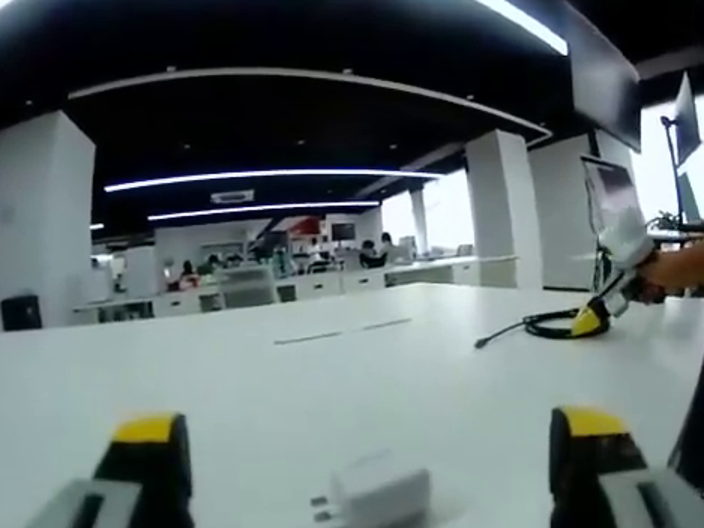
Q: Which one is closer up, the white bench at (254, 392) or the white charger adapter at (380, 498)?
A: The white charger adapter.
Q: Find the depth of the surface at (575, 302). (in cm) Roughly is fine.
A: 60 centimetres.
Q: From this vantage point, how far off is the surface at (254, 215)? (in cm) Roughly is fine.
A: 620 centimetres.
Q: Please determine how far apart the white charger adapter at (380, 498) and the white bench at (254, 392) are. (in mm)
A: 266 millimetres.
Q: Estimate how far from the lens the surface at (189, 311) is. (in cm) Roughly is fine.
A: 226 centimetres.
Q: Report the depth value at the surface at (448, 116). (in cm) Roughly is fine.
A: 405 centimetres.
